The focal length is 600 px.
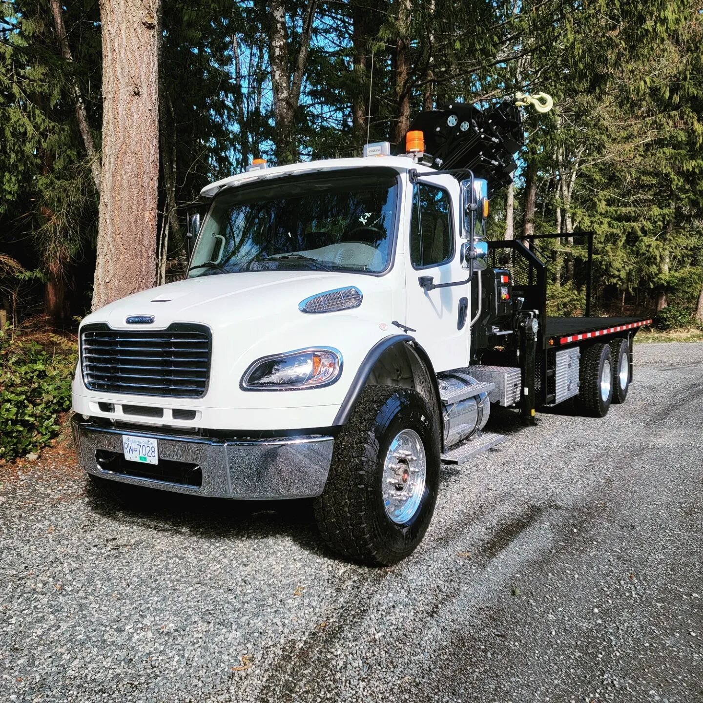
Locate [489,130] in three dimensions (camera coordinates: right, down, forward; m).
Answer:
(1.44, -2.31, 6.30)

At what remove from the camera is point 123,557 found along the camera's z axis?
3.67 metres

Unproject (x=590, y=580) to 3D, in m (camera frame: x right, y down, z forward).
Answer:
(1.35, 1.29, 3.41)

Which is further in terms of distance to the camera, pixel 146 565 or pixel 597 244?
pixel 597 244

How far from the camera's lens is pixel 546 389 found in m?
6.91

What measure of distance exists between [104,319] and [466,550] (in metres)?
2.68

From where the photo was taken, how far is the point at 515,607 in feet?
10.2

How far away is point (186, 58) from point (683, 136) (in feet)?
59.5

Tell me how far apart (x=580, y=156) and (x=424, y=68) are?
49.9 ft

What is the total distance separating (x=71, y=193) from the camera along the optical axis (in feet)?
30.4

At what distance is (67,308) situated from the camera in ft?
45.7

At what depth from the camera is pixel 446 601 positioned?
3184mm

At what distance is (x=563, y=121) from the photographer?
1853 centimetres

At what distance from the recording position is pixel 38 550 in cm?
380

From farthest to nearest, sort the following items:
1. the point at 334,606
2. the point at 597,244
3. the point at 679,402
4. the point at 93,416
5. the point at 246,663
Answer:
the point at 597,244
the point at 679,402
the point at 93,416
the point at 334,606
the point at 246,663

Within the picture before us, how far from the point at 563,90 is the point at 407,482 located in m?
9.57

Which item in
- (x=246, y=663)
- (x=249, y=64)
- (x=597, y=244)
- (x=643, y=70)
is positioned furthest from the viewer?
(x=597, y=244)

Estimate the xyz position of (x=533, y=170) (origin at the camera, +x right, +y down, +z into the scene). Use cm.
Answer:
(580, -578, 1925)

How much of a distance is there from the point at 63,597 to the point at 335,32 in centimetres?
1223

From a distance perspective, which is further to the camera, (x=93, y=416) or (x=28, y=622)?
(x=93, y=416)

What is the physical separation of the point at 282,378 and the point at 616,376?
6729 mm

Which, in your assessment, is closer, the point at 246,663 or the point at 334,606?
the point at 246,663

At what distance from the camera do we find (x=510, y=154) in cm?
665
